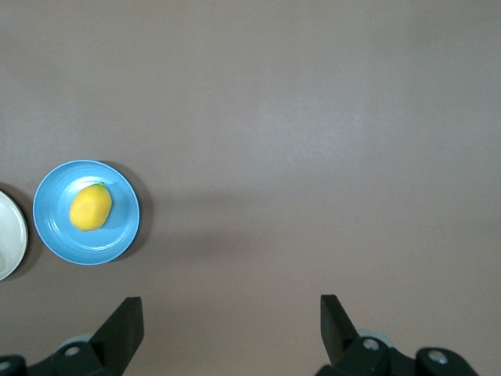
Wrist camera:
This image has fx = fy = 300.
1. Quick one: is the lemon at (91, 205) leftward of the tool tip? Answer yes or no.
yes
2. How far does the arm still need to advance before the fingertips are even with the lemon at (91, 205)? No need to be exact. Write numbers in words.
thirty-six centimetres
